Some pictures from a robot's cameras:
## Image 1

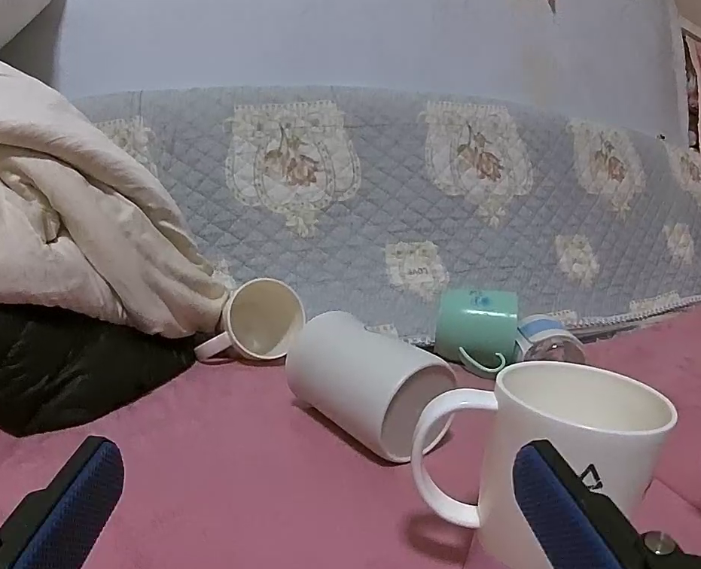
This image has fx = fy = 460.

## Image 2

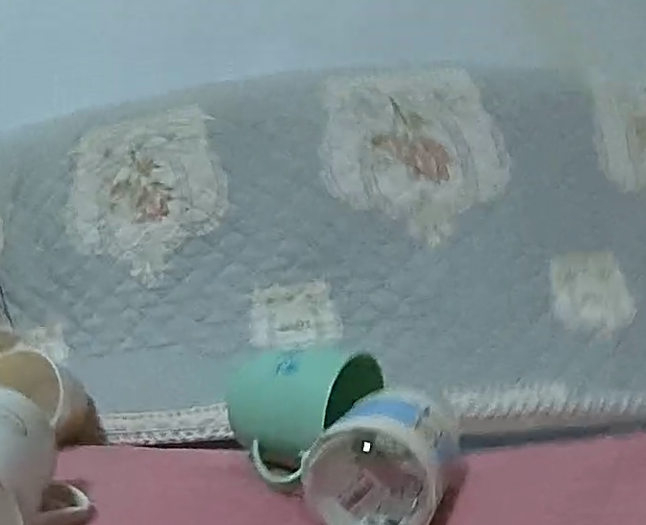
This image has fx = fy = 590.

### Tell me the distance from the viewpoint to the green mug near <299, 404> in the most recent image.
38.0 centimetres

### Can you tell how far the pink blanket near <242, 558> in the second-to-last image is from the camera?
19.0 centimetres

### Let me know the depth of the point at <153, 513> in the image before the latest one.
21.2 centimetres

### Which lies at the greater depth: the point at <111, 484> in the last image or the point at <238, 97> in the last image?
the point at <238, 97> in the last image

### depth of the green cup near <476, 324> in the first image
49.0 centimetres

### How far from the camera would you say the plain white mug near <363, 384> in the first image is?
29.3 centimetres

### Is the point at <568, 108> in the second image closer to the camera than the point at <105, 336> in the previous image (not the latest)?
no

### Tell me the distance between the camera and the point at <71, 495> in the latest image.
32.5 centimetres

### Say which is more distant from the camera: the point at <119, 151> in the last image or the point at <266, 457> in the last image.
the point at <119, 151> in the last image

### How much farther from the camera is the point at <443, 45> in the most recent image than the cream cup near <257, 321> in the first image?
22.3 centimetres

